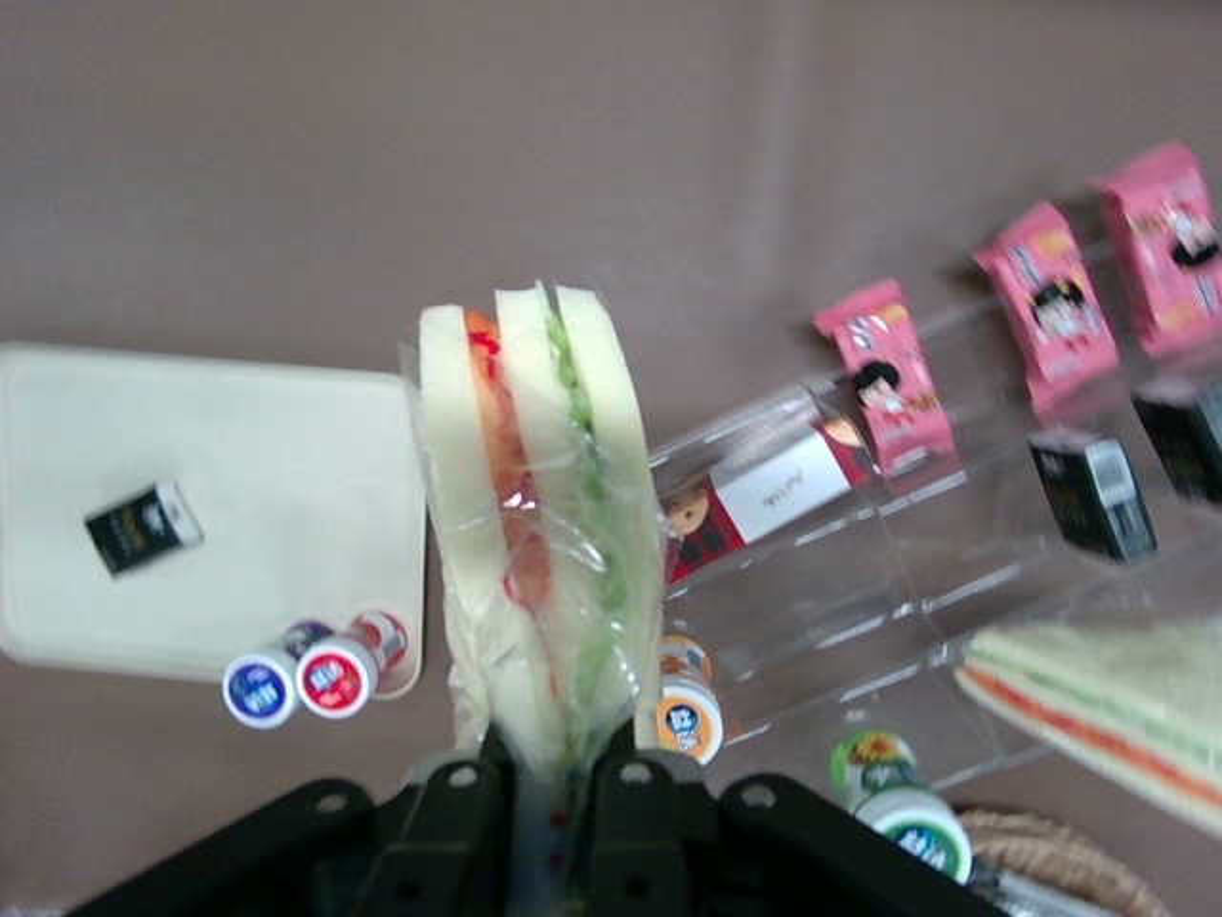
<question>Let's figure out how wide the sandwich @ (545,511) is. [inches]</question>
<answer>Around 2 in</answer>
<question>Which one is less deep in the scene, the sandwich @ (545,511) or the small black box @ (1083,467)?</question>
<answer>The sandwich</answer>
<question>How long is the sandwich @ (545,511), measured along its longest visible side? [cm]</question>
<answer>Around 10 cm</answer>
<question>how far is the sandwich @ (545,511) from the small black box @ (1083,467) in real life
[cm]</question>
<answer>Around 38 cm</answer>
